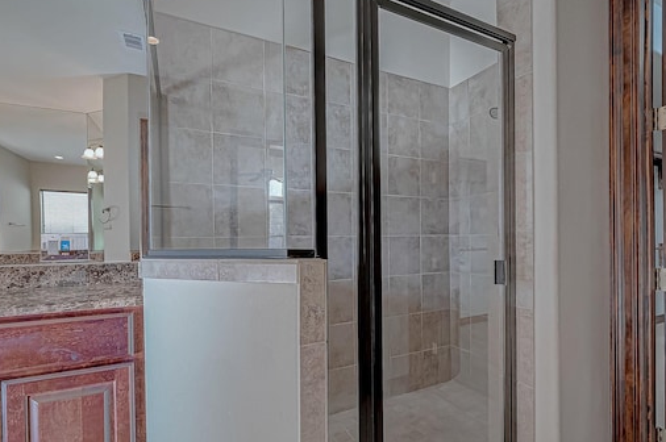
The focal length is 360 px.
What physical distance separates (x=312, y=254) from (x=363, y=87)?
0.69 meters

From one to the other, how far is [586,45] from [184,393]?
190 centimetres

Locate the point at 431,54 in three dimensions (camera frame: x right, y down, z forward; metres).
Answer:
(0.52, -0.88, 1.96)

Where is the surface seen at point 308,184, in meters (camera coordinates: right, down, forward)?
(-0.08, -0.12, 1.24)

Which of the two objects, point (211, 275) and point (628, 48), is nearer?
point (211, 275)

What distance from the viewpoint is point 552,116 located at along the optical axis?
128 cm

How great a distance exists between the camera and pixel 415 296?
2052 mm

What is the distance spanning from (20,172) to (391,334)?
1791mm

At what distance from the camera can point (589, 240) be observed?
4.41 ft

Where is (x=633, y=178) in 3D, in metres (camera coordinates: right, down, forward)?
(1.14, -0.16, 1.34)

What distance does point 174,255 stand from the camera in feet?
4.18

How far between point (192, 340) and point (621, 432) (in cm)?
165

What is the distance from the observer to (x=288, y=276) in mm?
948

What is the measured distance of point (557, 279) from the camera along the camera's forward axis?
4.11 feet

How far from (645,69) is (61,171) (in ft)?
8.09

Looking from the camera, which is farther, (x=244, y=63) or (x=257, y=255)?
(x=244, y=63)

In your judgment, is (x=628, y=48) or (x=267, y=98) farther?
(x=267, y=98)

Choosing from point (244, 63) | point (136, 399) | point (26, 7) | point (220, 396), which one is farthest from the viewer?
point (244, 63)

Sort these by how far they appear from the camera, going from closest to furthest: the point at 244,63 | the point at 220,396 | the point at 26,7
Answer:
the point at 220,396 → the point at 26,7 → the point at 244,63

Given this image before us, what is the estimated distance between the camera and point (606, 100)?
142 cm

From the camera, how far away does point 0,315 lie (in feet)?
3.69

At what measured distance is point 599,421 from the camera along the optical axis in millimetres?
1339

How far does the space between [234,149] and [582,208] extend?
5.38 feet
